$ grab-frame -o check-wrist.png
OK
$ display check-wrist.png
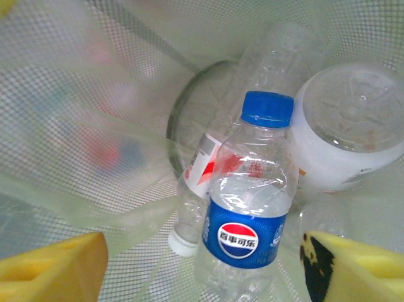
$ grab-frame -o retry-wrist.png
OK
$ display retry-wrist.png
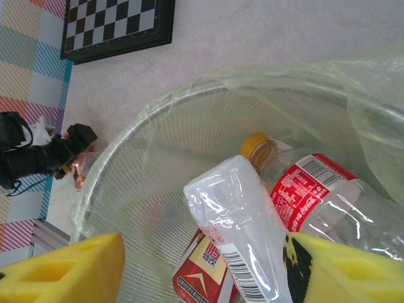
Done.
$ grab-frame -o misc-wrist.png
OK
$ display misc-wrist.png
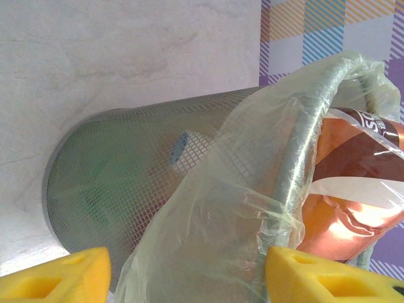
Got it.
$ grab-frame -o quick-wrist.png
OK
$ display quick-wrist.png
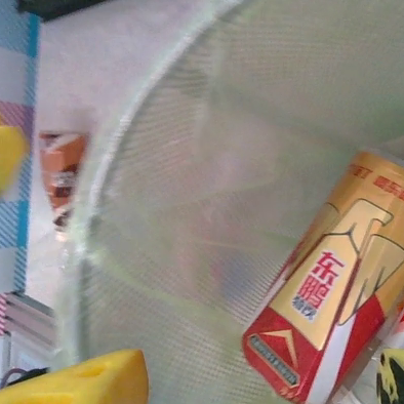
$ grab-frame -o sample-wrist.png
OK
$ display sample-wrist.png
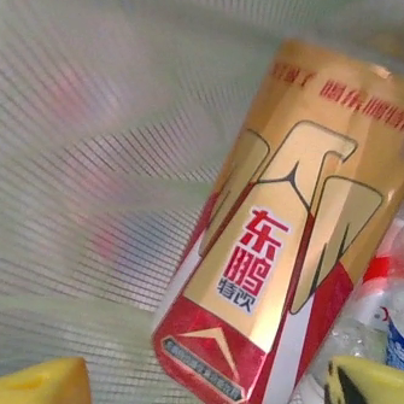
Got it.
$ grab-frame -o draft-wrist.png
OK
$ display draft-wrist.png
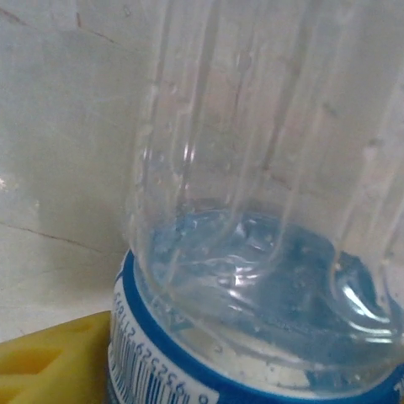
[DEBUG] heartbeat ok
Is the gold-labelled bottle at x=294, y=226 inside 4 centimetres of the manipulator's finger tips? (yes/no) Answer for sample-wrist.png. no
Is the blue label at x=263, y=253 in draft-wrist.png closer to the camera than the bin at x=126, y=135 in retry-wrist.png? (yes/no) yes
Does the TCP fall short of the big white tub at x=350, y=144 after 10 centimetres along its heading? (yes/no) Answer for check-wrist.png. no
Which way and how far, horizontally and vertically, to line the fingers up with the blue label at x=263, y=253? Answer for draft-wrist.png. 0.5 centimetres to the right, 2.2 centimetres up
